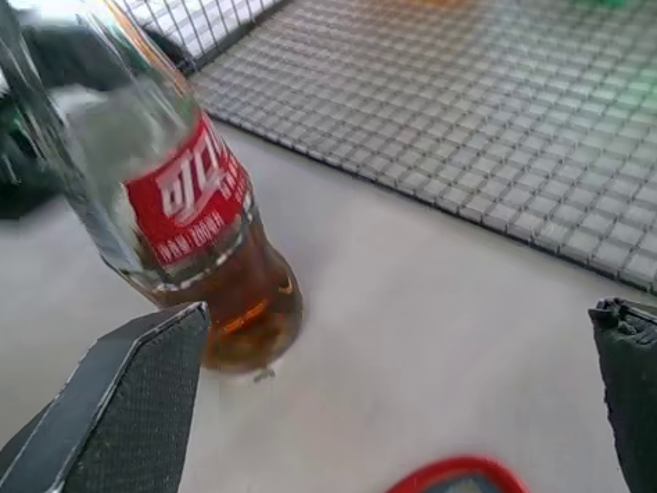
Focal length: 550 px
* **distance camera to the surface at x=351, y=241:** 26.2 cm
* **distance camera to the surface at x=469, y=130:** 28.9 cm
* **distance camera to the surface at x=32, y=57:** 14.1 cm
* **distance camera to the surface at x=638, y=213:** 22.8 cm
